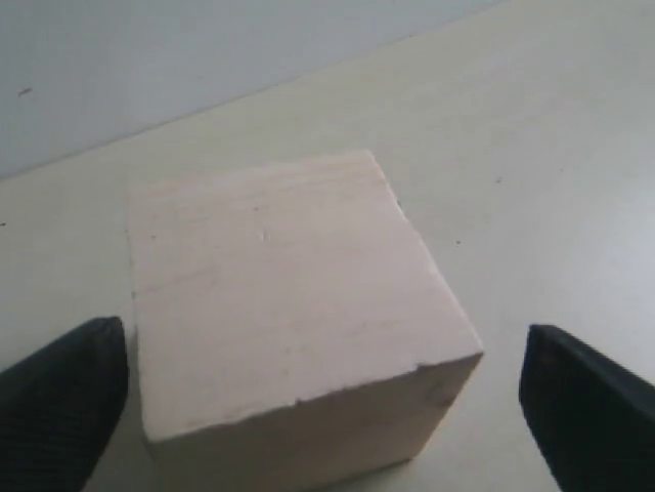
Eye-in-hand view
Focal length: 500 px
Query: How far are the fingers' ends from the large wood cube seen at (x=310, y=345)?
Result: about 0.8 cm
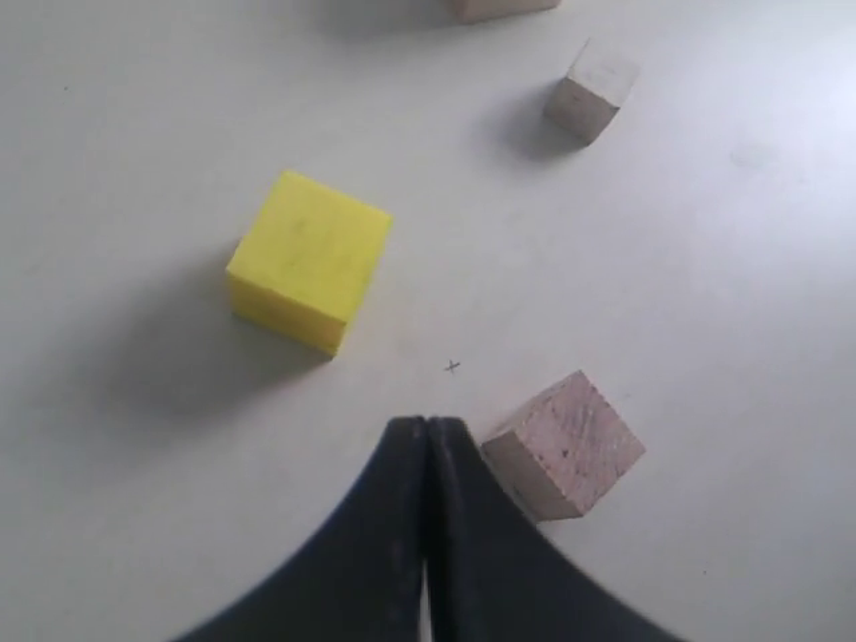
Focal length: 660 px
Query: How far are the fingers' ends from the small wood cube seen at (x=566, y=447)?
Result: about 20.5 cm
